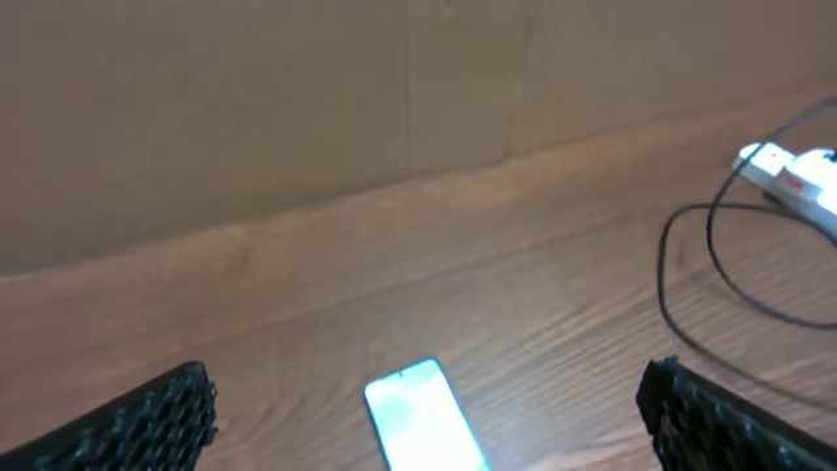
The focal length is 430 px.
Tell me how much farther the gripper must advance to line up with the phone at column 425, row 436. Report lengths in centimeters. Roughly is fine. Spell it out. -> eighteen centimetres
